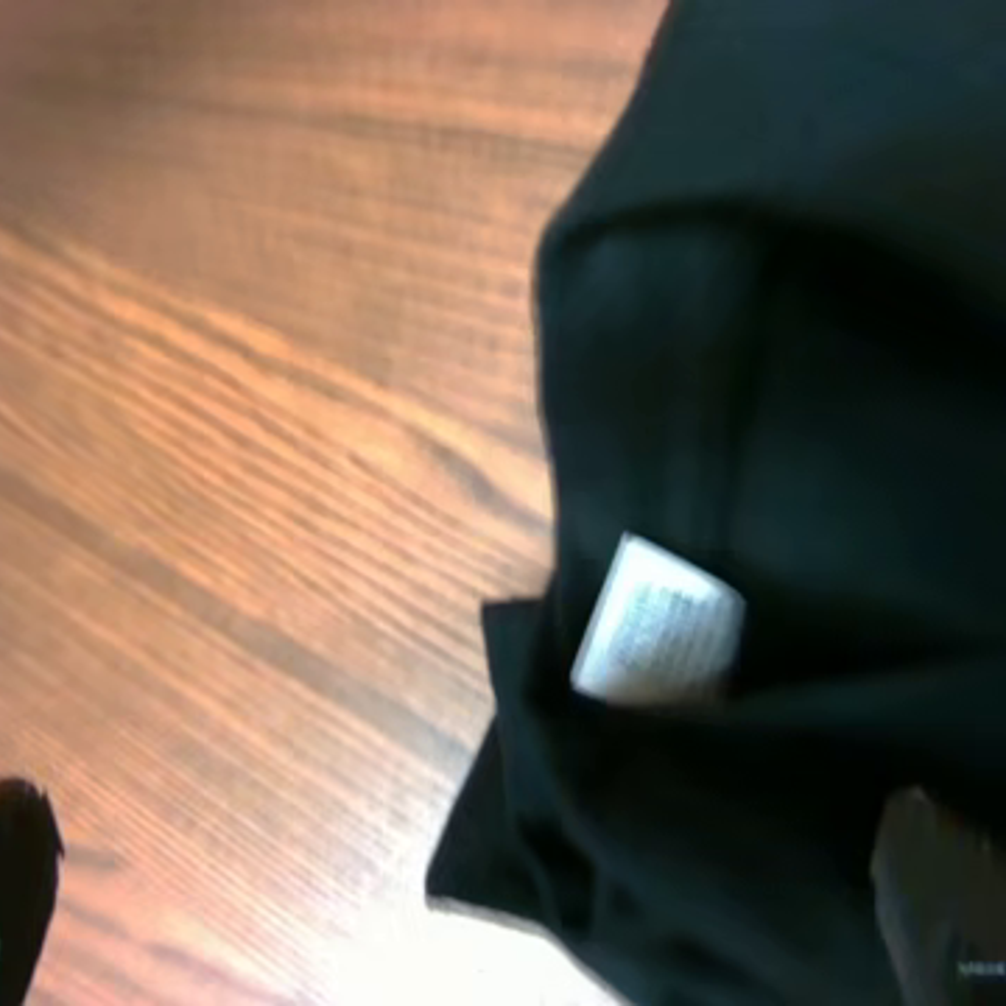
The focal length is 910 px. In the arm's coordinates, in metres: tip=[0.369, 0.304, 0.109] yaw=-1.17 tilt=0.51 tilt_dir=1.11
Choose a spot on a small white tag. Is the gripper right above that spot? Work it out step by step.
Small white tag: pixel (660, 638)
Going straight down, the gripper lands at: (636, 637)
Offset right in the image: about 0.005 m
Offset up in the image: about 0.000 m
Image right, in the arm's axes = (cos(yaw), sin(yaw)) = (cos(-1.17), sin(-1.17)) = (0.390, -0.921)
Image up, in the arm's axes = (-sin(yaw), cos(yaw)) = (0.921, 0.390)
Move = offset right * image right + offset up * image up = 0.005 * (0.390, -0.921) + 0.000 * (0.921, 0.390) = (0.002, -0.005) m
Target = tip + move = (0.369, 0.304) + (0.002, -0.005) = (0.371, 0.299) m
Distance to move = sqrt(0.002^2 + (-0.005)^2) = 0.005 m
Lined up (within 0.02 m)? 0.005 < 0.02, so yes
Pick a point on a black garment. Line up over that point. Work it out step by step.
Black garment: pixel (954, 264)
Going straight down, the gripper lands at: (636, 637)
Offset right in the image: about 0.061 m
Offset up in the image: about 0.078 m
Image right, in the arm's axes = (cos(yaw), sin(yaw)) = (cos(-1.17), sin(-1.17)) = (0.390, -0.921)
Image up, in the arm's axes = (-sin(yaw), cos(yaw)) = (0.921, 0.390)
Move = offset right * image right + offset up * image up = 0.061 * (0.390, -0.921) + 0.078 * (0.921, 0.390) = (0.096, -0.026) m
Target = tip + move = (0.369, 0.304) + (0.096, -0.026) = (0.465, 0.278) m
Distance to move = sqrt(0.096^2 + (-0.026)^2) = 0.099 m
Already lined up (within 0.02 m)? 0.099 >= 0.02, so no
